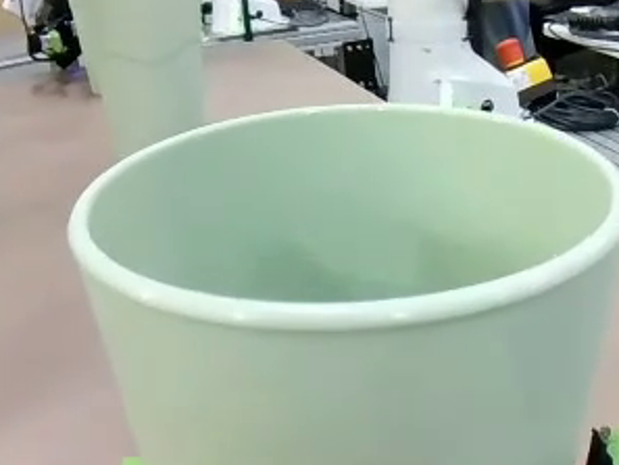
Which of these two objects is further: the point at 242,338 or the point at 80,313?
the point at 80,313

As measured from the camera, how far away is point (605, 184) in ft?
0.329

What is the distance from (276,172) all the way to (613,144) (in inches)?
39.21

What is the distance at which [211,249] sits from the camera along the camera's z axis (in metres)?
0.137

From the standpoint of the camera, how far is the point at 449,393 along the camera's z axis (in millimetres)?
74

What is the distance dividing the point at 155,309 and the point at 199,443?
18 mm

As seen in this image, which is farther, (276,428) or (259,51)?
(259,51)

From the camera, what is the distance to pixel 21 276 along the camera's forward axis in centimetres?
45.9

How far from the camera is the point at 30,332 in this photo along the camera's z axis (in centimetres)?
39.4

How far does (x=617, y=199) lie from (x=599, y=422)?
0.231 m

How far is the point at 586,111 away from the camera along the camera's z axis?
44.31 inches

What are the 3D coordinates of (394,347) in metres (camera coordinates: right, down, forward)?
(0.008, 0.011, 0.070)

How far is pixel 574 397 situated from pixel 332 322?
3.7 cm

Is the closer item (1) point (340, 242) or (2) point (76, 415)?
(1) point (340, 242)

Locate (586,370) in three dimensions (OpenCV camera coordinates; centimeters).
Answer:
(3.4, 1.7, 8.8)

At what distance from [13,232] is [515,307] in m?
0.508

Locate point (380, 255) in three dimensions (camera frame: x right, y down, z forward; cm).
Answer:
(1.4, 0.4, 14.5)

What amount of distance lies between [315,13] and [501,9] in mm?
613

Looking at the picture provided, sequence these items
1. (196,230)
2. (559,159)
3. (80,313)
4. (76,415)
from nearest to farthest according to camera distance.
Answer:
(559,159) → (196,230) → (76,415) → (80,313)

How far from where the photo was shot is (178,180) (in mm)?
131

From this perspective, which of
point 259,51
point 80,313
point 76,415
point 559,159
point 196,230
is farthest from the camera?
point 259,51

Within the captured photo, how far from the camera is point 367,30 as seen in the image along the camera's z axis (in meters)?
2.221

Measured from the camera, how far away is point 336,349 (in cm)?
7.0
